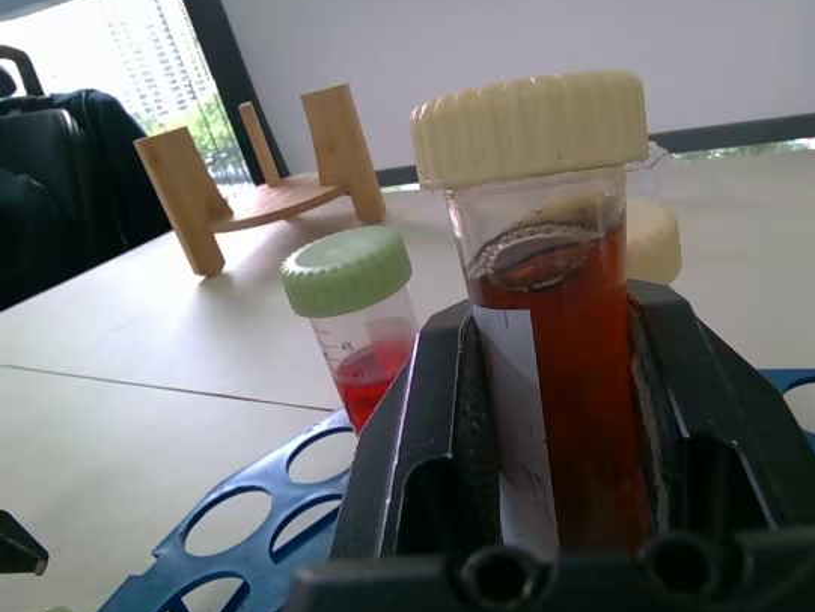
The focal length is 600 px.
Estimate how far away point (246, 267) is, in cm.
57.6
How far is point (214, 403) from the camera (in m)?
0.356
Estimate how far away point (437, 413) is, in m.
0.068
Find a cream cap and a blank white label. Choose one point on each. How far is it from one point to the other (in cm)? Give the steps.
Cream cap: at (537, 125), depth ≈ 7.1 cm
Blank white label: at (528, 510), depth ≈ 8.8 cm
Gap in the image plane ≈ 5.2 cm
Depth gap = 8.8 - 7.1 = 1.7 cm
Distance = sqrt(gap in the image plane^2 + depth gap^2) = sqrt(5.2^2 + 1.7^2) = 5.5 cm
